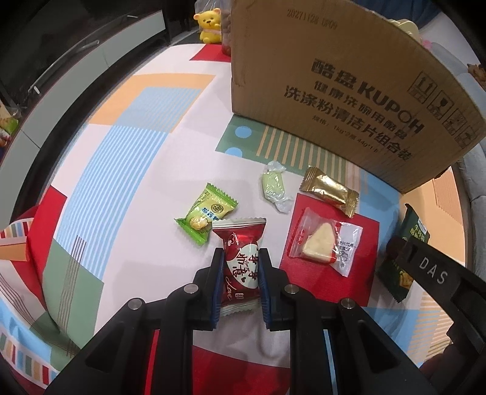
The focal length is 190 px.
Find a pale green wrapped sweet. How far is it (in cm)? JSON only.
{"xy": [275, 187], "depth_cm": 15.3}
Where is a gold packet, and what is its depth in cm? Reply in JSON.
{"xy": [329, 189], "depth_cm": 15.3}
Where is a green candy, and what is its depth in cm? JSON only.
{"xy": [206, 217], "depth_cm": 13.9}
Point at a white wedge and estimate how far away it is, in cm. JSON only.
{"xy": [323, 243], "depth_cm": 13.6}
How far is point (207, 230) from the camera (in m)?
0.141
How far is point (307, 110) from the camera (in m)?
0.143
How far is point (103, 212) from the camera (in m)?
0.152
